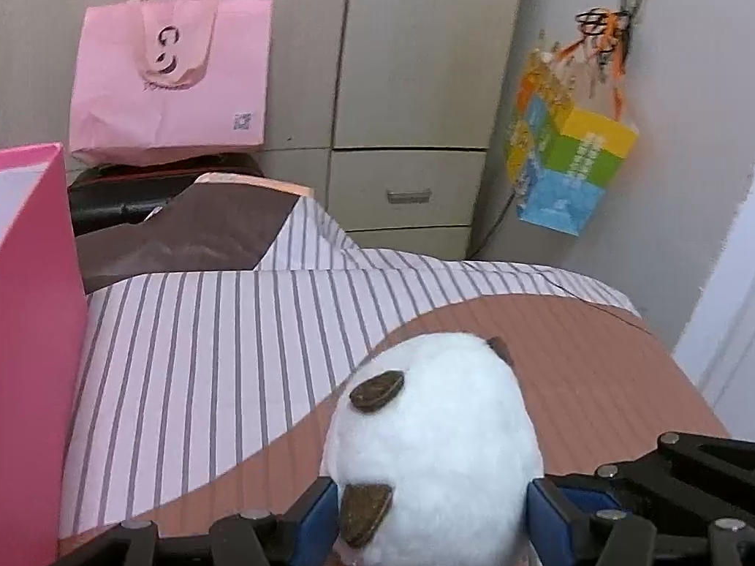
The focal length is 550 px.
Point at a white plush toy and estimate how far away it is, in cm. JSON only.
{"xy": [437, 474], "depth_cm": 14.4}
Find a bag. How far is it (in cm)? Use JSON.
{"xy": [170, 76], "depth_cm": 68.5}
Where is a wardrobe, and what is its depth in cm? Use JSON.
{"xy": [422, 28], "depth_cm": 89.8}
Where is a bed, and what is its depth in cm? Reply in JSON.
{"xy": [203, 365], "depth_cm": 27.9}
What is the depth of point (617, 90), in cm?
69.3
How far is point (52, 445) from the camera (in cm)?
19.6
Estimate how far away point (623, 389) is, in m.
0.33
